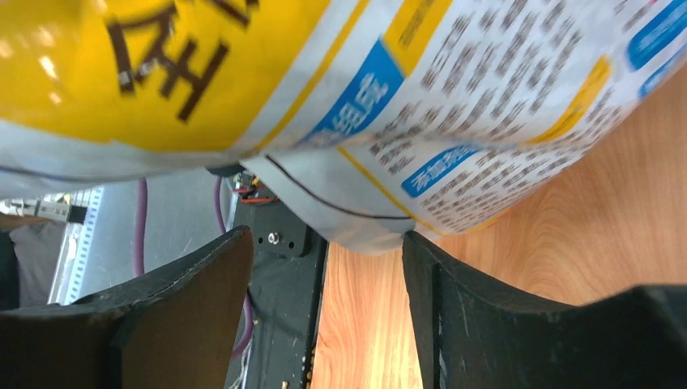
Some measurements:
The surface at (132, 41) appears at a camera distance of 54mm.
Of the surface at (549, 270) and the surface at (448, 274), the camera is closer to the surface at (448, 274).
Looking through the camera, the surface at (401, 232) is about 140mm away.
Of the surface at (569, 99) and the surface at (667, 201), the more distant from the viewpoint is the surface at (667, 201).
The straight-line distance between the surface at (667, 201) and the surface at (401, 232) is 159mm.
